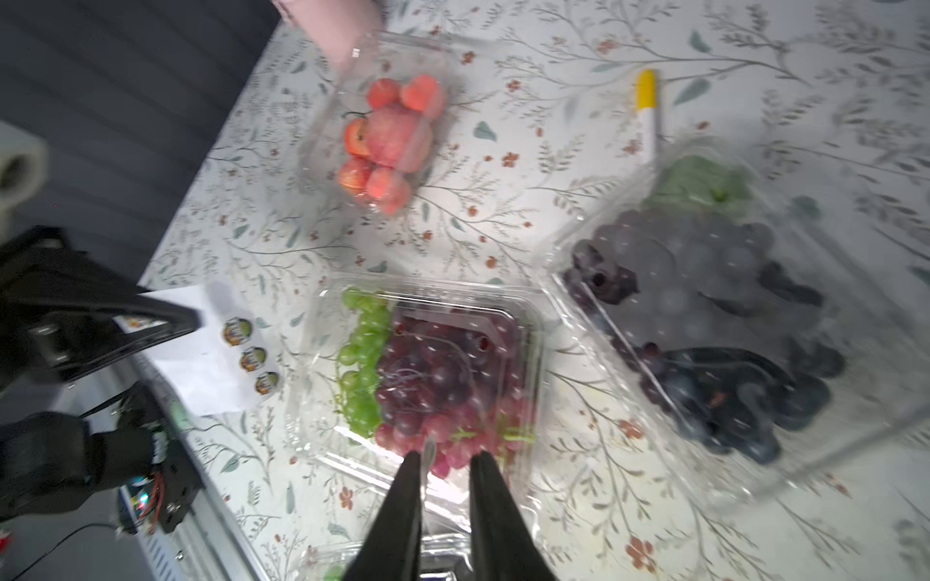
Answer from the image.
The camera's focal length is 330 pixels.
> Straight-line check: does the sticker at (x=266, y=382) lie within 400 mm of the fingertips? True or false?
true
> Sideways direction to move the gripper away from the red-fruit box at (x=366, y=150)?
right
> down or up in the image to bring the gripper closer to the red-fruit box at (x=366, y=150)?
up
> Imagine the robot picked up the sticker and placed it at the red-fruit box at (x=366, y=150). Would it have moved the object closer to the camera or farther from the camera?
farther
